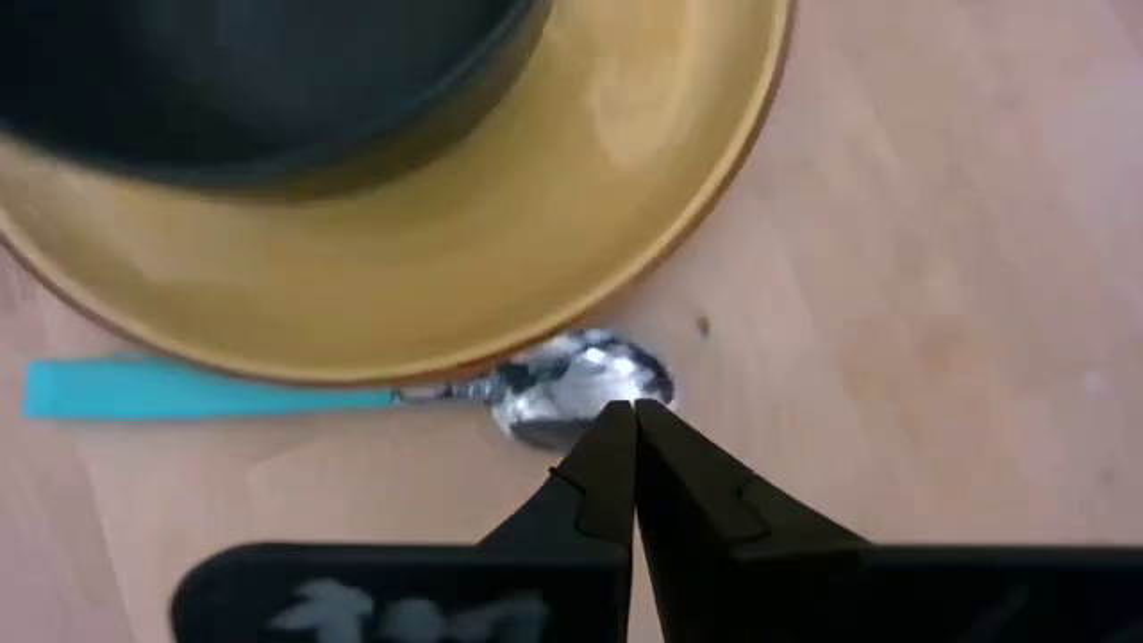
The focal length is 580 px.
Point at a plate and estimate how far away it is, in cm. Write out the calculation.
Location: (390, 283)
Endpoints: (71, 301), (759, 122)
Apparent size = √((759 − 71)² + (301 − 122)²) = 711 px
Actual size ≈ 20.3 cm
Depth = focal length × actual size / apparent size = 580 × 20.3 / 711 = 16.6 cm
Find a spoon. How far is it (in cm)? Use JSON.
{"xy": [549, 390], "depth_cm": 17.3}
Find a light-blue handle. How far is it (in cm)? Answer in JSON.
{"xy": [120, 390], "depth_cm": 17.8}
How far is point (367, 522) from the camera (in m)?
0.18
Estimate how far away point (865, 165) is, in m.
0.19
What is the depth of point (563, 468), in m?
0.07
